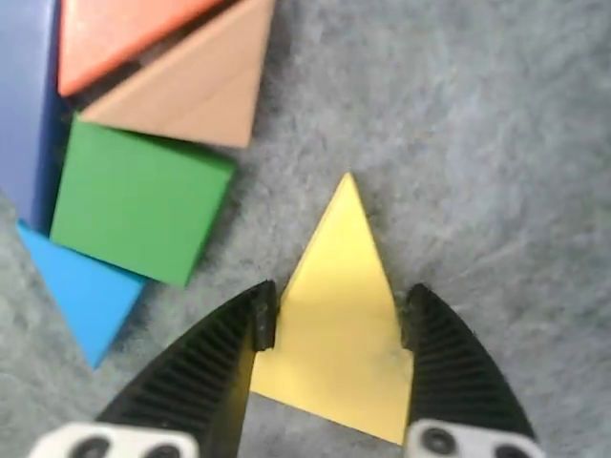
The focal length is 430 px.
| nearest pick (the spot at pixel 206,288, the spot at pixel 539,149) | The spot at pixel 539,149. |
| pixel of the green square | 139,201 |
